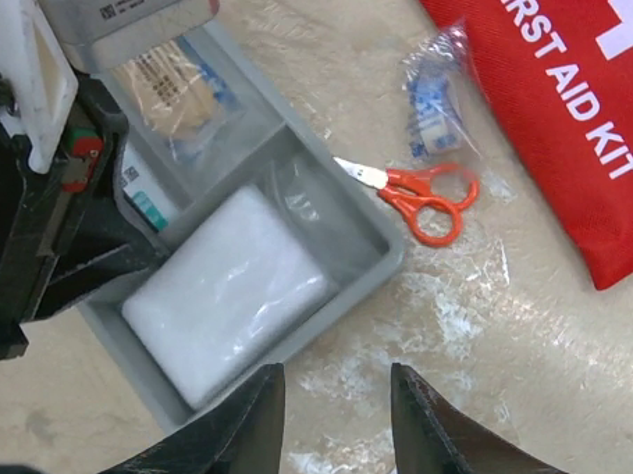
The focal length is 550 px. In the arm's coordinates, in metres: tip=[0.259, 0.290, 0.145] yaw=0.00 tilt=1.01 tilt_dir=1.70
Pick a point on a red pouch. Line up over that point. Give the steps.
Red pouch: pixel (628, 81)
Going straight down, the gripper lands at: (388, 378)
Offset right in the image ≈ 0.110 m
Offset up in the image ≈ 0.129 m
Image right, in the arm's axes = (cos(yaw), sin(yaw)) = (cos(0.00), sin(0.00)) = (1.000, 0.000)
Image up, in the arm's axes = (-sin(yaw), cos(yaw)) = (0.000, 1.000)
Move = offset right × image right + offset up × image up = 0.110 × (1.000, 0.000) + 0.129 × (0.000, 1.000) = (0.110, 0.129) m
New position = tip + move = (0.259, 0.290) + (0.110, 0.129) = (0.369, 0.419) m
Distance to move = √(0.110² + 0.129²) = 0.170 m
Lined up before the move (within 0.02 m)? 0.170 ≥ 0.02, so no
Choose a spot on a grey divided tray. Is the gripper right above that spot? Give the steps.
Grey divided tray: pixel (355, 243)
Going straight down, the gripper lands at: (388, 378)
Offset right in the image ≈ -0.015 m
Offset up in the image ≈ 0.068 m
Image right, in the arm's axes = (cos(yaw), sin(yaw)) = (cos(0.00), sin(0.00)) = (1.000, 0.000)
Image up, in the arm's axes = (-sin(yaw), cos(yaw)) = (0.000, 1.000)
Move = offset right × image right + offset up × image up = -0.015 × (1.000, 0.000) + 0.068 × (0.000, 1.000) = (-0.015, 0.068) m
New position = tip + move = (0.259, 0.290) + (-0.015, 0.068) = (0.244, 0.358) m
Distance to move = √((-0.015)² + 0.068²) = 0.070 m
Lined up (within 0.02 m)? 0.070 ≥ 0.02, so no
